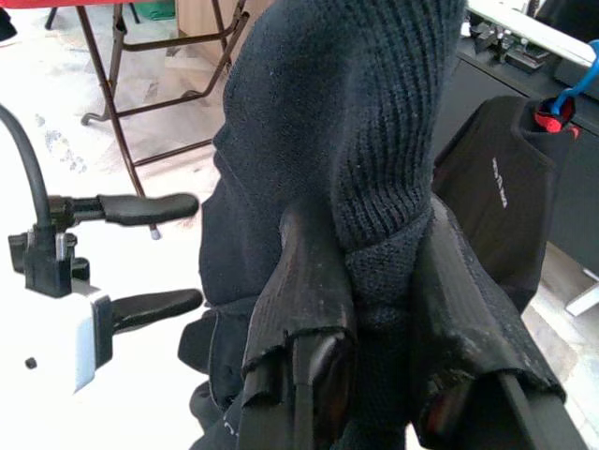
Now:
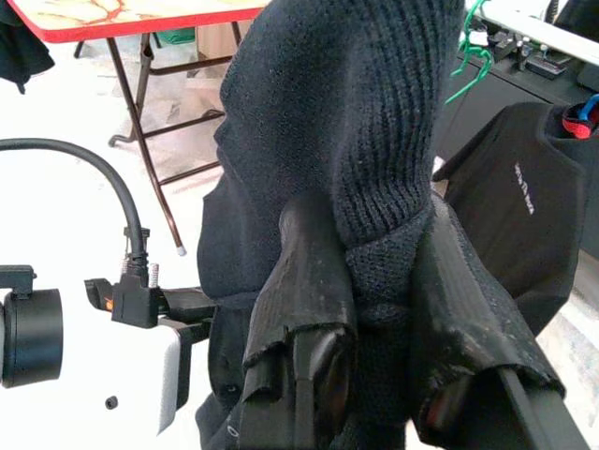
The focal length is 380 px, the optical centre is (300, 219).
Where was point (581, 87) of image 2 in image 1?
[557, 82]
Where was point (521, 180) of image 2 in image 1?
[497, 174]
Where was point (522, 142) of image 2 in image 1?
[499, 136]
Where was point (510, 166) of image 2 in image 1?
[488, 160]
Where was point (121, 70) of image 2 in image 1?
[93, 44]
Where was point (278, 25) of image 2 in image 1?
on the gripper
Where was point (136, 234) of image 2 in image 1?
moved
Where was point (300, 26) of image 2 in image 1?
on the gripper
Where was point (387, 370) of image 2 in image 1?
on the gripper
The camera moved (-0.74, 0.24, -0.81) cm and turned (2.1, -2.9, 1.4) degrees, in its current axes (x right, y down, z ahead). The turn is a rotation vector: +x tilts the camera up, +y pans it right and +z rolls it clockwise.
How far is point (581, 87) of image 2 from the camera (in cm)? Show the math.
Match in image 1: (557, 82)
Lens distortion: small
With the camera's turn undone = (557, 82) rotated by (-2.1, 2.9, -1.4) degrees = (579, 86)
Parallax in x = 579 - 581 = -2 px, too small to triangulate
Depth by eye: about 98.1 cm
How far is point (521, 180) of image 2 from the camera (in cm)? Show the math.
Match in image 1: (497, 174)
Lens distortion: small
With the camera's turn undone = (497, 174) rotated by (-2.1, 2.9, -1.4) degrees = (520, 182)
Parallax in y = 182 - 180 = 2 px, too small to triangulate
Depth by eye: about 53.2 cm
